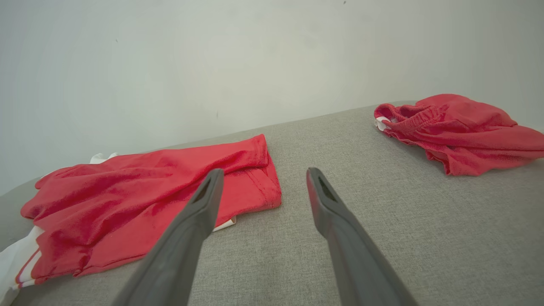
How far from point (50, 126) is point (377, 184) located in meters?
0.92

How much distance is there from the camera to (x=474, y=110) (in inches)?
9.20

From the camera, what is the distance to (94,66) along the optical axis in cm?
54.6

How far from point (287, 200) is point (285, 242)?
0.05 m

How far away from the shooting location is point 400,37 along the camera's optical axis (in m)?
0.53

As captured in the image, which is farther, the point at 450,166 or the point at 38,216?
the point at 38,216

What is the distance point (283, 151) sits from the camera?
32.6cm

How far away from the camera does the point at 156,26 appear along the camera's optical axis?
0.50 metres

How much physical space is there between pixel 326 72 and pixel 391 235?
505 mm

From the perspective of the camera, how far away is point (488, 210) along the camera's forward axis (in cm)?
18.3

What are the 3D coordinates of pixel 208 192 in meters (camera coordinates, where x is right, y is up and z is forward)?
(-0.028, -0.010, 0.092)

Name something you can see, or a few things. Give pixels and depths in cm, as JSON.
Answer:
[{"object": "shirt", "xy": [140, 191], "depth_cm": 28.7}]

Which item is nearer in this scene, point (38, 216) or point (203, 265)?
point (203, 265)

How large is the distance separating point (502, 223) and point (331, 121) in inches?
11.16

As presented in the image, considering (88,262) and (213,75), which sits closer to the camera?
(88,262)

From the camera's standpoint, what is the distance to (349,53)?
1.785ft

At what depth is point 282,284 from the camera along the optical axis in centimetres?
16.8

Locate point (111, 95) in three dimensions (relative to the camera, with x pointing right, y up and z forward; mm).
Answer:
(-458, 212, 587)
